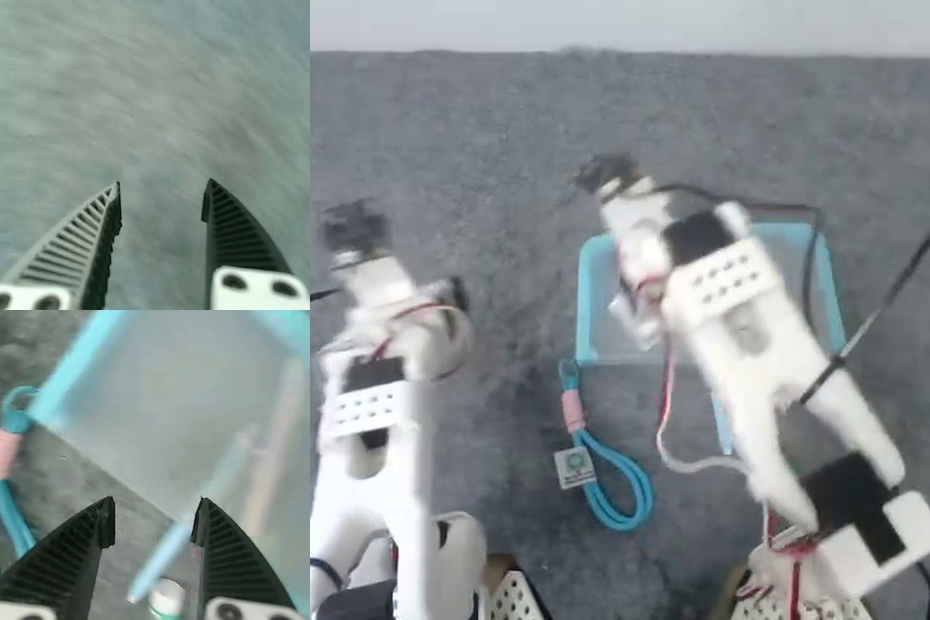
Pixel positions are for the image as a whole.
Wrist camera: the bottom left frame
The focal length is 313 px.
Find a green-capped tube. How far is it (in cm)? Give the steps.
Position in the image: (166, 598)
Endpoints: (149, 599), (183, 606)
Apparent span = √((183 − 149)² + (606 − 599)²) = 35 px
True span ≈ 2.5 cm
Distance = focal length × true span / apparent span = 313 × 2.5 / 35 = 22.4 cm
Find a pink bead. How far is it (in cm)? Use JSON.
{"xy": [1, 451], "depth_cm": 19.3}
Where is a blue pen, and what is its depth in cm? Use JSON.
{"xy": [166, 559], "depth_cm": 21.5}
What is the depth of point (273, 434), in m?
0.20
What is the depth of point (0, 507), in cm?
20.1
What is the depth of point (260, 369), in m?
0.19
